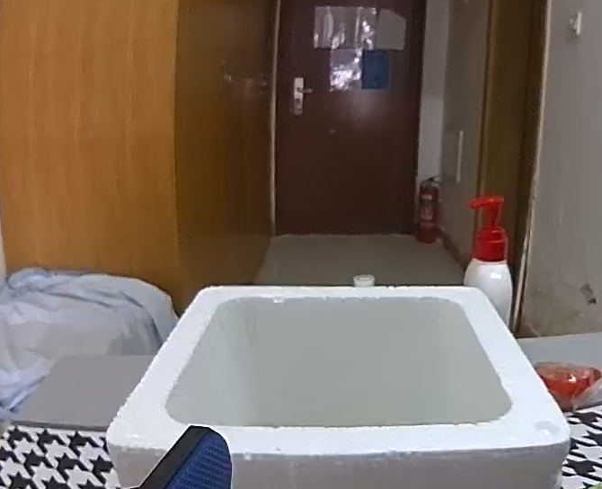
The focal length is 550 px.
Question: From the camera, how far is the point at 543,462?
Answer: 17.9 centimeters, roughly.

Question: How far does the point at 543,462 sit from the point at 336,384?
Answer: About 18.1 centimeters.

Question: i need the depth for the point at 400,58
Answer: I'd say 376.7 centimeters.

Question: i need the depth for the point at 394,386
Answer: Estimated at 34.2 centimeters.

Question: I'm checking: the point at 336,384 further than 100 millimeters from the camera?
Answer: yep

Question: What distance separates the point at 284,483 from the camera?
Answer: Around 18.7 centimeters.

